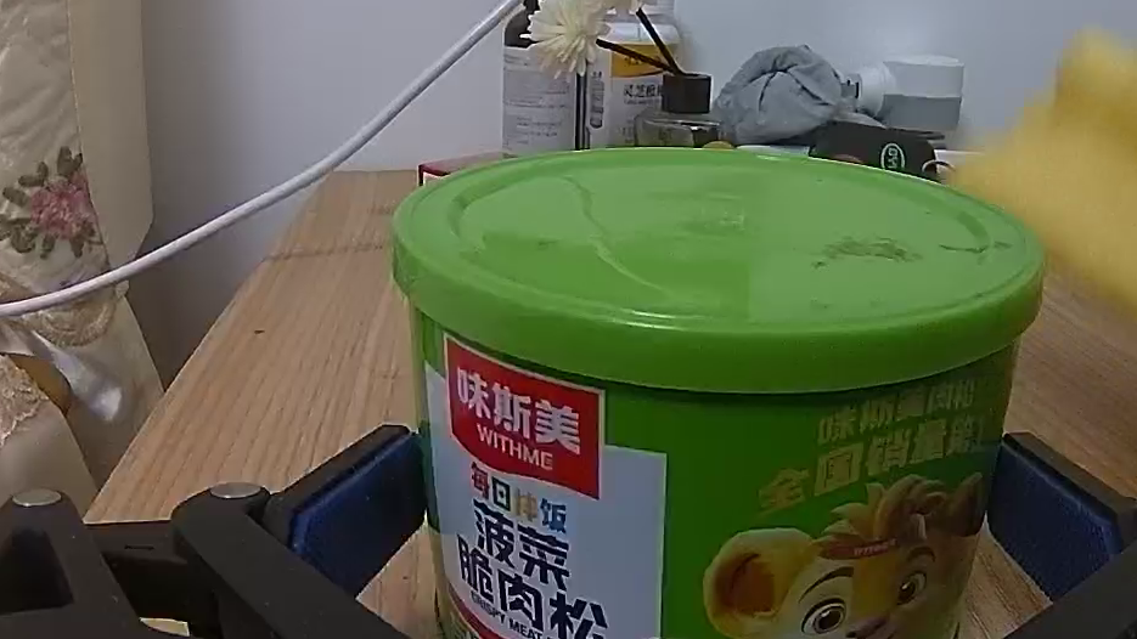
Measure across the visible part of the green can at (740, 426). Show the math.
True size ≈ 7.2 cm
Endpoints: (422, 423), (1001, 430)
Apparent size = √((1001 - 422)² + (430 - 423)²) = 579 px
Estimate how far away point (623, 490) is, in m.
0.092
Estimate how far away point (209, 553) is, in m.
0.076
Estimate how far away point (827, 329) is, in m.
0.088
